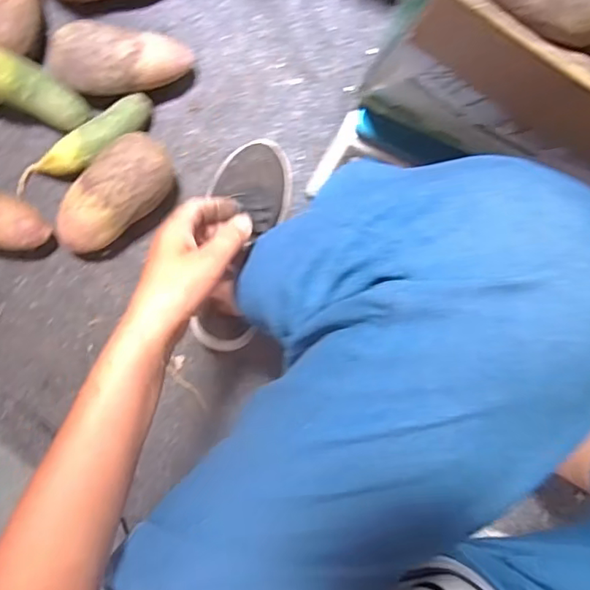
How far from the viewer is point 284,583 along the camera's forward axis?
30.8cm

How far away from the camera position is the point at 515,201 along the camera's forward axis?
0.246 meters

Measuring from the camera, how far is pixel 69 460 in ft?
1.088

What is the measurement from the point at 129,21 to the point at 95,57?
0.306ft

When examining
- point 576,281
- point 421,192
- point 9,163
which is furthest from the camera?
point 9,163

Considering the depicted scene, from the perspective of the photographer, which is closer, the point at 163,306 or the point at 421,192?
the point at 421,192

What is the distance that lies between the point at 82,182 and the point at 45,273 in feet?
0.461

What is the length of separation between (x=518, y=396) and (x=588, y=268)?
57 mm

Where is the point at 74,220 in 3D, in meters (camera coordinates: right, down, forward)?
(-0.255, -0.087, 0.604)

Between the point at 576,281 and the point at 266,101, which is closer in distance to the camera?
the point at 576,281

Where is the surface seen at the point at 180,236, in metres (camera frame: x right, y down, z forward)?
(-0.085, -0.043, 0.394)

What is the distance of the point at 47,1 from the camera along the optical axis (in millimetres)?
632

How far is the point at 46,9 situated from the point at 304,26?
32.0cm

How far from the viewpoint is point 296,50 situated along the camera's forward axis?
662 millimetres

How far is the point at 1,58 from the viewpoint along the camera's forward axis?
55.8cm

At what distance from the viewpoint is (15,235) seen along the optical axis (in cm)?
60.2

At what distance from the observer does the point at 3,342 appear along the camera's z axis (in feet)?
2.196

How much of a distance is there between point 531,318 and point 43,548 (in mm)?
286

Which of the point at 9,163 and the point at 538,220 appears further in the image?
the point at 9,163

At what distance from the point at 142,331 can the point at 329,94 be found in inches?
17.11

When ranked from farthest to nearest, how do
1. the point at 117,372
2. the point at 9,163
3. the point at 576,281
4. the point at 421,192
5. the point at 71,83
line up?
the point at 9,163, the point at 71,83, the point at 117,372, the point at 421,192, the point at 576,281

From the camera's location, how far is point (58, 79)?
23.21 inches

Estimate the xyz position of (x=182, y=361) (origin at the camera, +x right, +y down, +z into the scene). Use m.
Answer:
(-0.146, 0.083, 0.698)
